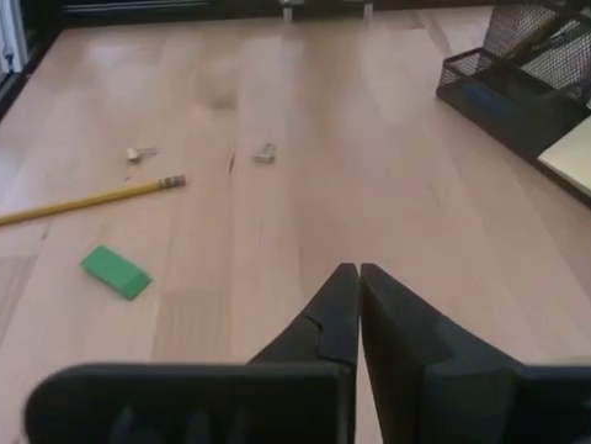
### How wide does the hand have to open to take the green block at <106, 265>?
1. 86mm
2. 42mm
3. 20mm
3

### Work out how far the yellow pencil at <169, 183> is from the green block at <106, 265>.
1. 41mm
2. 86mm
2

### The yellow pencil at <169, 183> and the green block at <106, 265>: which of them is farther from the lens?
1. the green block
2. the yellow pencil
2

